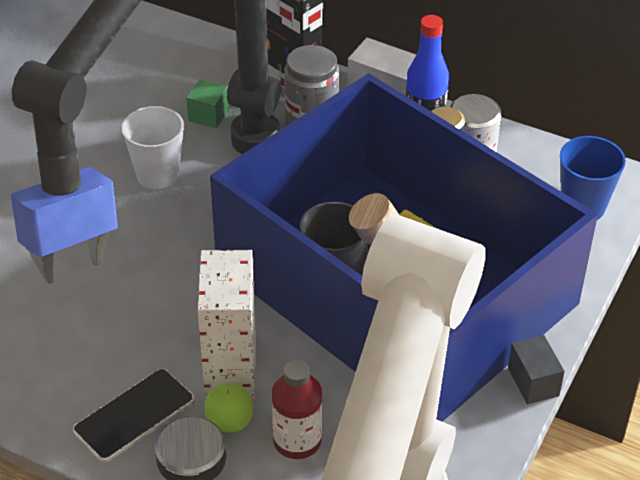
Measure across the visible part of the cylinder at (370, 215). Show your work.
Actual size ≈ 5.8 cm
Edges: (356, 230), (387, 199)
Apparent size = √((387 − 356)² + (230 − 199)²) = 44 px
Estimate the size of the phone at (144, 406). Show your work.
Actual size ≈ 14.6 cm
Edges: (86, 446), (180, 382)
Apparent size = √((180 − 86)² + (446 − 382)²) = 114 px
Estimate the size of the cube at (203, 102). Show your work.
Actual size ≈ 7.0 cm
Edges: (186, 98), (228, 109)
Apparent size = √((228 − 186)² + (109 − 98)²) = 43 px
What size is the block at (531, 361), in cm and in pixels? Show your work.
Actual size ≈ 7.9 cm
Edges: (521, 341), (550, 397)
Apparent size = √((550 − 521)² + (397 − 341)²) = 63 px
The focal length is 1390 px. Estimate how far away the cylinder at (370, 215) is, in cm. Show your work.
Distance from the camera = focal length × actual size / apparent size = 1390 × 5.8 / 44 = 183.2 cm
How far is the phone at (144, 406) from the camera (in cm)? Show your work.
Distance from the camera = focal length × actual size / apparent size = 1390 × 14.6 / 114 = 178.0 cm
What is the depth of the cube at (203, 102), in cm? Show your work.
Distance from the camera = focal length × actual size / apparent size = 1390 × 7.0 / 43 = 226.3 cm
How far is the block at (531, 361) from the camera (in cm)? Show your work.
Distance from the camera = focal length × actual size / apparent size = 1390 × 7.9 / 63 = 174.3 cm
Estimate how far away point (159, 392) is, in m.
1.756
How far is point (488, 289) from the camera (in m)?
1.890
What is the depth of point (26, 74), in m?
1.530
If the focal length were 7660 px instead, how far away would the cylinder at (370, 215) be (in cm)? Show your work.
Distance from the camera = focal length × actual size / apparent size = 7660 × 5.8 / 44 = 1009.7 cm
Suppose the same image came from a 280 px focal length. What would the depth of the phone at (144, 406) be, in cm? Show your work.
Distance from the camera = focal length × actual size / apparent size = 280 × 14.6 / 114 = 35.9 cm
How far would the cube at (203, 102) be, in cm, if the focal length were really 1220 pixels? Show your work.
Distance from the camera = focal length × actual size / apparent size = 1220 × 7.0 / 43 = 198.6 cm
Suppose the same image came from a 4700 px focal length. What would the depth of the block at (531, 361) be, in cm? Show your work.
Distance from the camera = focal length × actual size / apparent size = 4700 × 7.9 / 63 = 589.4 cm
